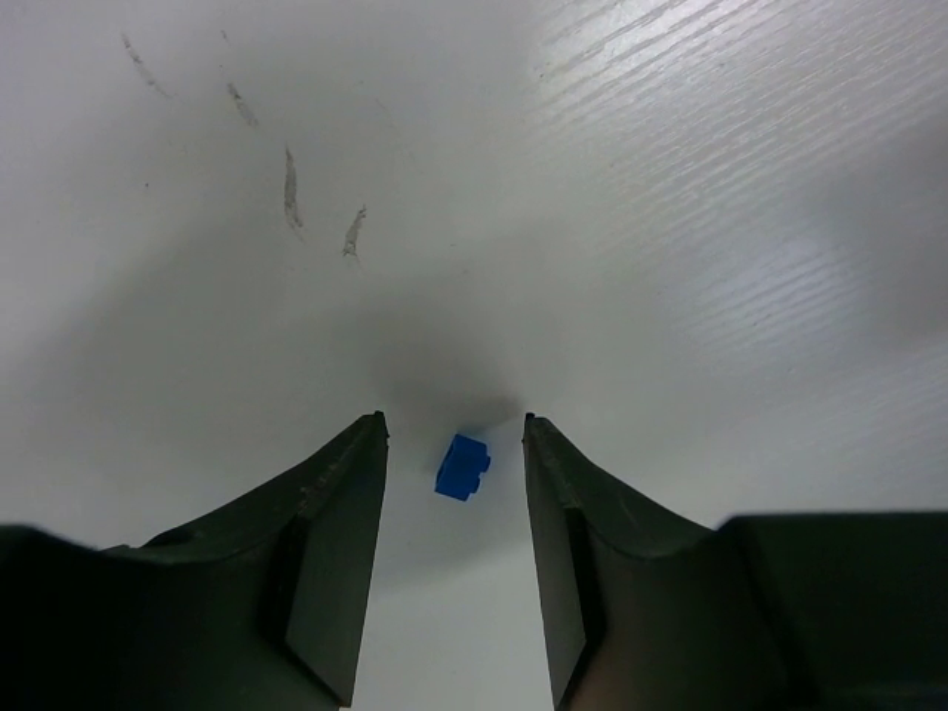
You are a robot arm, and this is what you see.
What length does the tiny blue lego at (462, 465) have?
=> 0.7 inches.
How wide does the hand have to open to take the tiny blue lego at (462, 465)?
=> 0.4 inches.
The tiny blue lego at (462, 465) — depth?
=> 6.3 inches.
